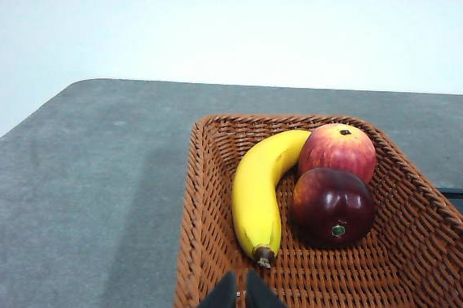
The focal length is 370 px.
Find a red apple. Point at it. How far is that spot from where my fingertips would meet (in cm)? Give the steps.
Where the fingertips would meet: at (244, 281), depth ≈ 12.3 cm
Red apple: at (338, 148), depth ≈ 31.8 cm
Ahead = object depth - fingertip depth = 31.8 - 12.3 = 19.5 cm
Right of the fingertips ≈ 8.3 cm
Down from the fingertips ≈ -6.9 cm
Distance = √(ahead² + right² + down²) = √(19.5² + 8.3² + (-6.9)²) = 22.3 cm
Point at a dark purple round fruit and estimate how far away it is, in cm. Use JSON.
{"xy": [332, 207], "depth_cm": 27.0}
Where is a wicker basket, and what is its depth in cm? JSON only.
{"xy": [429, 266], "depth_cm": 25.8}
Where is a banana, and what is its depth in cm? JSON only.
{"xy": [259, 190], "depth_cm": 29.5}
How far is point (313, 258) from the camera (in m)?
0.29
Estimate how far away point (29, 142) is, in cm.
45.1
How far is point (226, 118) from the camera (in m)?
0.39
